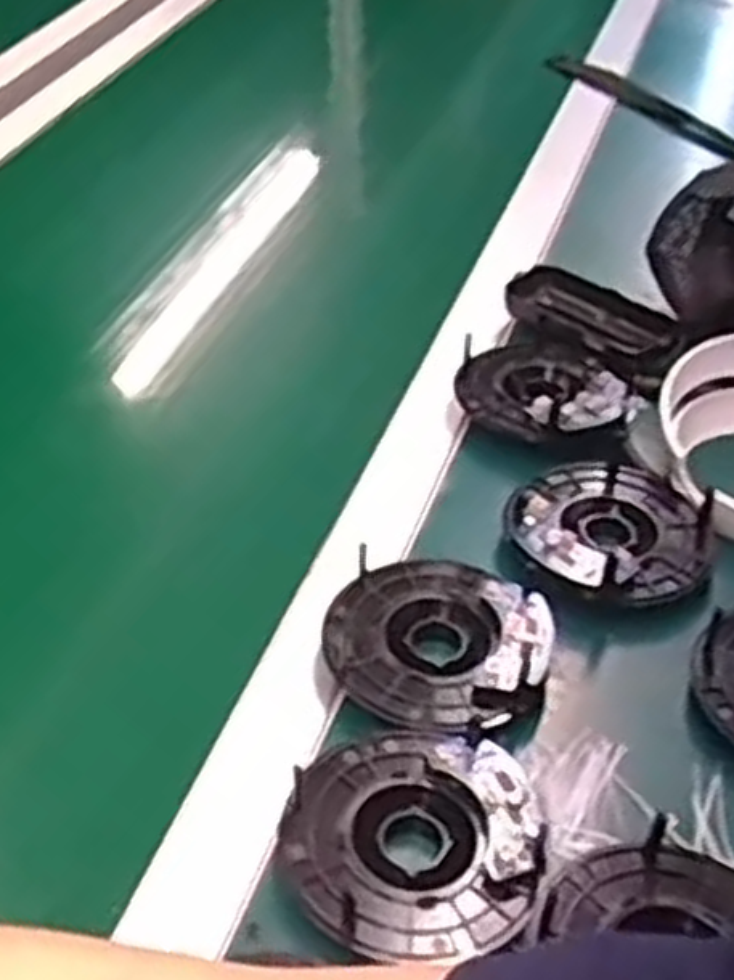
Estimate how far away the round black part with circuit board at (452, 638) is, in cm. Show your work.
Opposite edges: (321, 634), (556, 634)
Physical size ≈ 10.7 cm
Apparent size = 556 - 321 = 235 px
Focal length ≈ 1210 px
Depth = focal length · physical size / apparent size = 1210 · 10.7 / 235 = 55.1 cm
